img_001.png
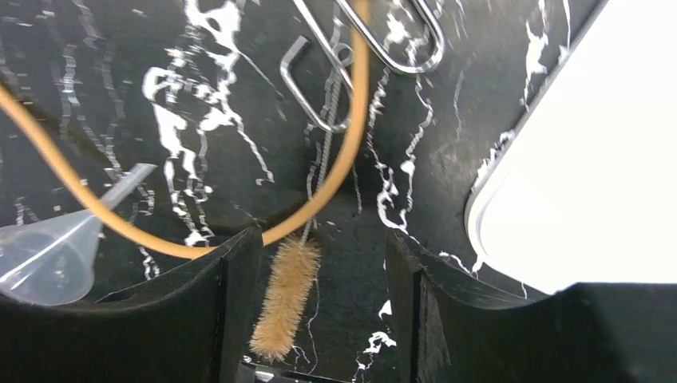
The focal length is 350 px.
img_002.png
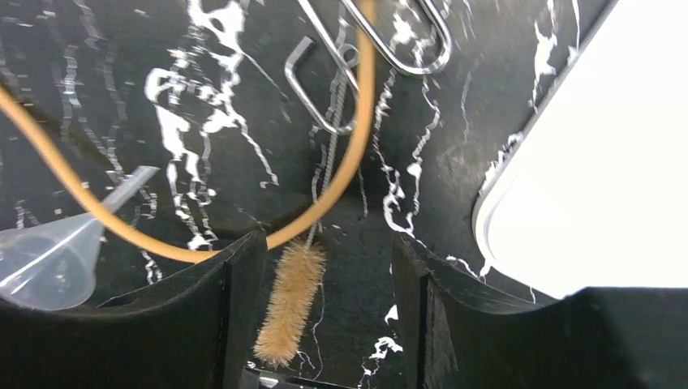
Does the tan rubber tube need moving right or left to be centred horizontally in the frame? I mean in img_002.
Right.
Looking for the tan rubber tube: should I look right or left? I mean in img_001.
Left.
